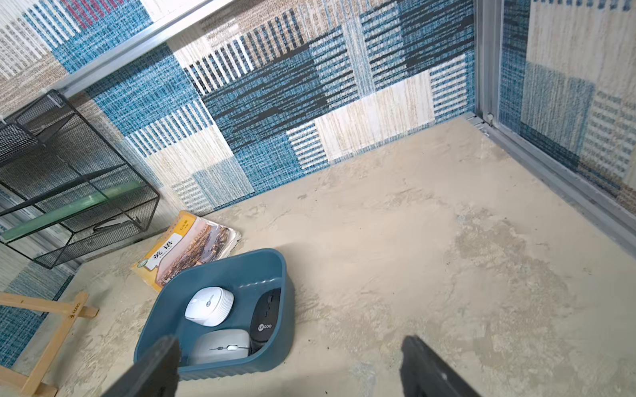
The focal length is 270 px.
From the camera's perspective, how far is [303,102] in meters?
0.603

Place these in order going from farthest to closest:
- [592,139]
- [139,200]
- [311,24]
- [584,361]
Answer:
[139,200] > [311,24] > [592,139] > [584,361]

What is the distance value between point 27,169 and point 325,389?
834mm

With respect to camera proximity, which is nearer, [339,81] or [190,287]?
[190,287]

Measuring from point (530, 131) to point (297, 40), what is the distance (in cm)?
46.9

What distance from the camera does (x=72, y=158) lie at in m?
0.601

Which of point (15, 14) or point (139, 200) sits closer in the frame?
point (15, 14)

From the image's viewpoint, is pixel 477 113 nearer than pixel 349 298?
No

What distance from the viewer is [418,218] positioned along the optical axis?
1.524 ft

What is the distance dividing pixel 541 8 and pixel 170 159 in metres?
0.750

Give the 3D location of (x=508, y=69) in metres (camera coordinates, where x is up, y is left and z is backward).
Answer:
(0.225, -0.351, -0.547)

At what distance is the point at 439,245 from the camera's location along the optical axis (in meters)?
0.417

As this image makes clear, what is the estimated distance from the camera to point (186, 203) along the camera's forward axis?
28.23 inches

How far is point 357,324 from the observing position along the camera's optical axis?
14.66 inches

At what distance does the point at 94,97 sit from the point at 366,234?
637 millimetres

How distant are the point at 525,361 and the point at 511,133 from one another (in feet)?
1.442

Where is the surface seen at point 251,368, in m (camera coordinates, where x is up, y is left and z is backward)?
(-0.206, 0.087, -0.340)

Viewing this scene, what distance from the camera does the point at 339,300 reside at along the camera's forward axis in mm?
406

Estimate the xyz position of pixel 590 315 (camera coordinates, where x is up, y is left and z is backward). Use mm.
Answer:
(-112, -276, -307)

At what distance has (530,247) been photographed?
37.5 cm

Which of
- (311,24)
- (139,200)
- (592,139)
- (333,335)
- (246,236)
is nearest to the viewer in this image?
(333,335)

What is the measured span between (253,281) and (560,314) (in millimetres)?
405

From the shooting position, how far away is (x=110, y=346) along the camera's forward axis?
0.490 meters
